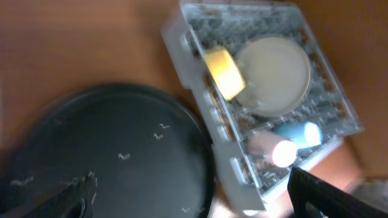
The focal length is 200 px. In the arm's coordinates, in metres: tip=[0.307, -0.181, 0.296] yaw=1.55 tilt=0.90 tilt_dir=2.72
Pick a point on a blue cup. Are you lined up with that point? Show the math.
Blue cup: pixel (297, 133)
Spot straight below the gripper: (118, 179)
Gap right in the picture ~ 0.380 m
Gap up in the picture ~ 0.108 m
Picture right, in the arm's axes = (cos(yaw), sin(yaw)) = (cos(1.55), sin(1.55)) = (0.021, 1.000)
Picture up, in the arm's axes = (-sin(yaw), cos(yaw)) = (-1.000, 0.021)
Move = gap right * picture right + gap up * picture up = 0.380 * (0.021, 1.000) + 0.108 * (-1.000, 0.021) = (-0.100, 0.382) m
Target = tip + move = (0.307, -0.181) + (-0.100, 0.382) = (0.207, 0.201) m
Length of the move = sqrt((-0.100)**2 + 0.382**2) = 0.395 m
Lined up (within 0.02 m)? 0.395 >= 0.02, so no
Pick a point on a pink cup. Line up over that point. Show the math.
Pink cup: pixel (273, 150)
Spot straight below the gripper: (118, 179)
Gap right in the picture ~ 0.291 m
Gap up in the picture ~ 0.063 m
Picture right, in the arm's axes = (cos(yaw), sin(yaw)) = (cos(1.55), sin(1.55)) = (0.021, 1.000)
Picture up, in the arm's axes = (-sin(yaw), cos(yaw)) = (-1.000, 0.021)
Move = gap right * picture right + gap up * picture up = 0.291 * (0.021, 1.000) + 0.063 * (-1.000, 0.021) = (-0.057, 0.292) m
Target = tip + move = (0.307, -0.181) + (-0.057, 0.292) = (0.250, 0.111) m
Length of the move = sqrt((-0.057)**2 + 0.292**2) = 0.298 m
Lined up to begin with (within 0.02 m)? 0.298 >= 0.02, so no
